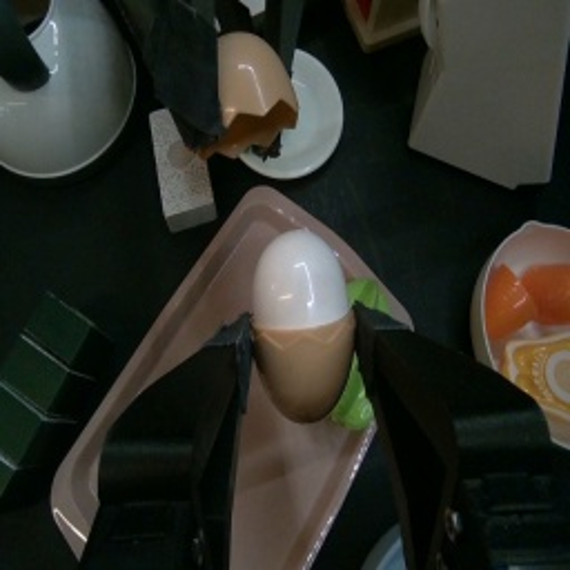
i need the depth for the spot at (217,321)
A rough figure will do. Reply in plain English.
The camera is separated from the spot at (217,321) by 253 mm.
